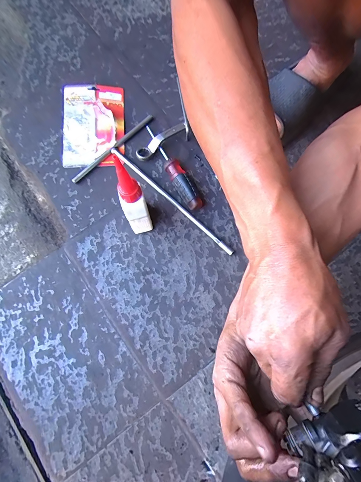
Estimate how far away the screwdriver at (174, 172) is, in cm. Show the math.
Edge pixels: (148, 125), (196, 209)
Real span across the view ≈ 17.6 cm
Span in pixels = √((196 - 148)² + (209 - 125)²) = 97 px
Focal length ≈ 250 px
Distance = focal length × real span / span in pixels = 250 × 17.6 / 97 = 45.4 cm
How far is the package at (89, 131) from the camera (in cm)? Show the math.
Edge pixels: (83, 84), (83, 167)
Real span across the view ≈ 15.9 cm
Span in pixels = 167 - 84 = 83 px
Distance = focal length × real span / span in pixels = 250 × 15.9 / 83 = 47.9 cm
